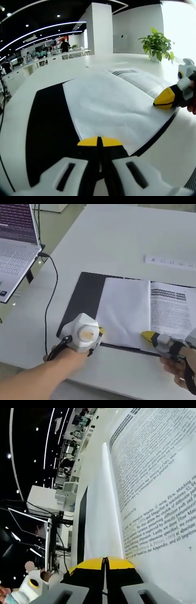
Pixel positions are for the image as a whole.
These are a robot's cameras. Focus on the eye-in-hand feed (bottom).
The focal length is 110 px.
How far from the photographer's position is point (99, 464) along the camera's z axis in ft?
0.97

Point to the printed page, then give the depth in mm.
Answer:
[182, 476], 54 mm

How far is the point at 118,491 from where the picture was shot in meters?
0.14

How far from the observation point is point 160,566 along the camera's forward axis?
0.06 metres

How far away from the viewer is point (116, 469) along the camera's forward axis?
15.6 cm

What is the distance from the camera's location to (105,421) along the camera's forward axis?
41.4cm

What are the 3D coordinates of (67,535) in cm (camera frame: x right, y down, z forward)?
(-56.7, 54.9, 194.9)

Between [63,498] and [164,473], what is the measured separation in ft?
12.85

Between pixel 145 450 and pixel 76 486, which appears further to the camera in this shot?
pixel 76 486

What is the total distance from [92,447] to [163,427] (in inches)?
21.78

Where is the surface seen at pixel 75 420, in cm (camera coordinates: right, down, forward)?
(-117.7, -427.2, 428.0)

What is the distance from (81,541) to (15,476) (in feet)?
12.25

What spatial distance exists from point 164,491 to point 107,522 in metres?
0.10

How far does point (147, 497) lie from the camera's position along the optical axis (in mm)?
87

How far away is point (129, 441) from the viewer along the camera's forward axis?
0.13m

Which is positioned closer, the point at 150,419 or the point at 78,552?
the point at 150,419

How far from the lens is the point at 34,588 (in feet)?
0.53

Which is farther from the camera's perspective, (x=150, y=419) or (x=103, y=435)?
(x=103, y=435)
